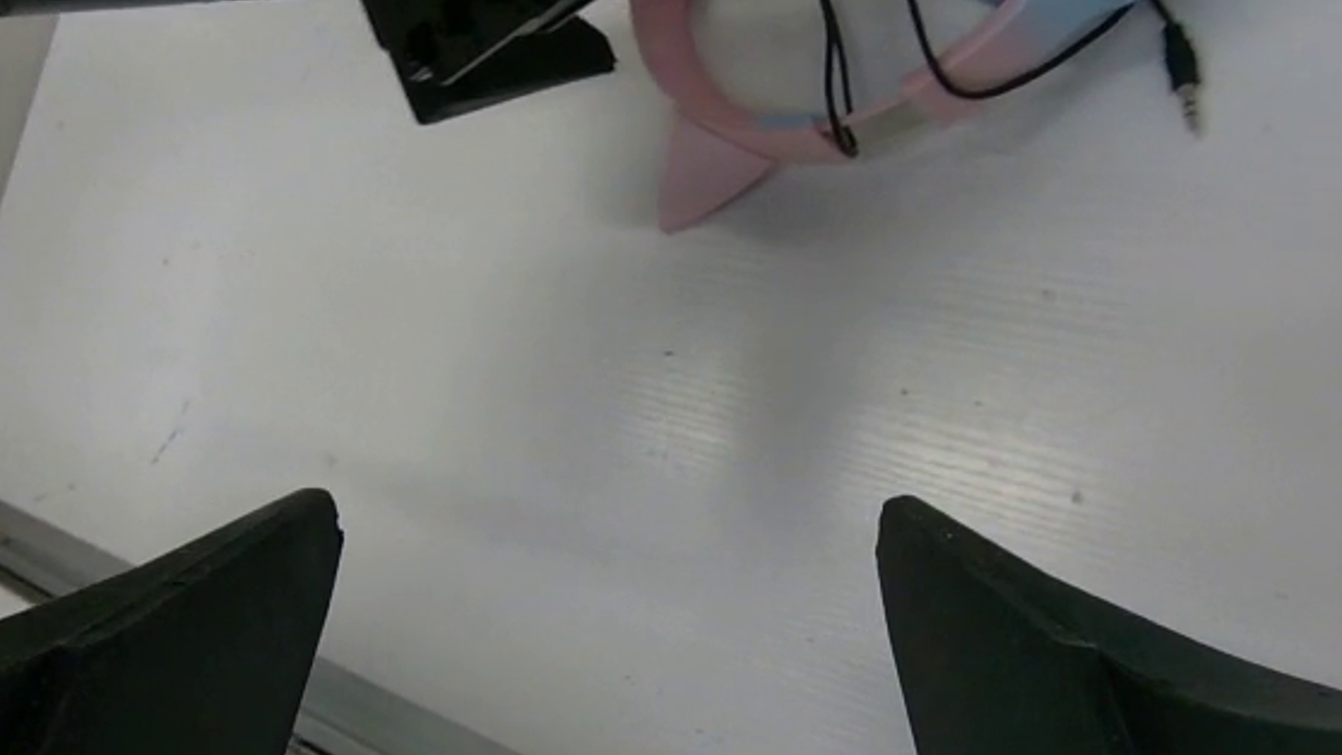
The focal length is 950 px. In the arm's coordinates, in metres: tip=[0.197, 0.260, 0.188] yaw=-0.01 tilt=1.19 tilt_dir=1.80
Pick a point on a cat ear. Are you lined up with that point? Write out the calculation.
Cat ear: at (710, 169)
Spot straight below the gripper: (910, 577)
Gap right in the image ≈ -0.065 m
Gap up in the image ≈ 0.154 m
Image right, in the arm's axes = (cos(yaw), sin(yaw)) = (cos(-0.01), sin(-0.01)) = (1.000, -0.010)
Image up, in the arm's axes = (-sin(yaw), cos(yaw)) = (0.010, 1.000)
Move = gap right × image right + gap up × image up = -0.065 × (1.000, -0.010) + 0.154 × (0.010, 1.000) = (-0.063, 0.155) m
Target = tip + move = (0.197, 0.260) + (-0.063, 0.155) = (0.134, 0.415) m
Distance to move = √((-0.063)² + 0.155²) = 0.167 m
Lined up (within 0.02 m)? 0.167 ≥ 0.02, so no
